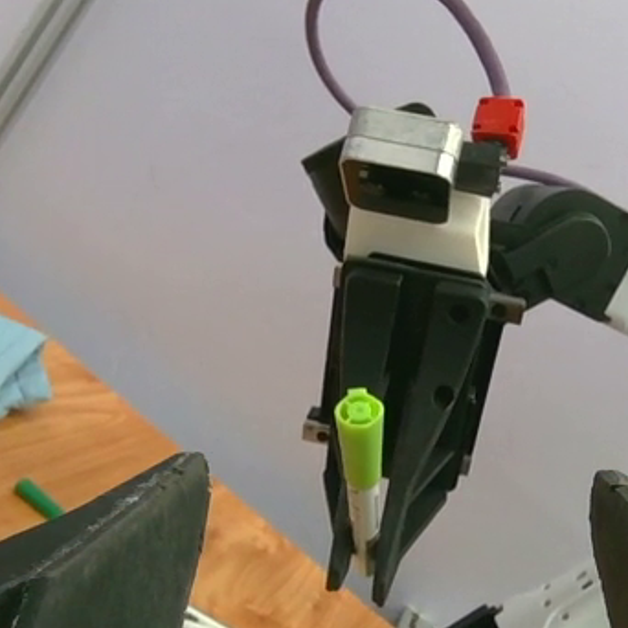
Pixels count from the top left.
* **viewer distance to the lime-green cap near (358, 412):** 18 centimetres.
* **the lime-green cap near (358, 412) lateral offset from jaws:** Left by 1 centimetre.
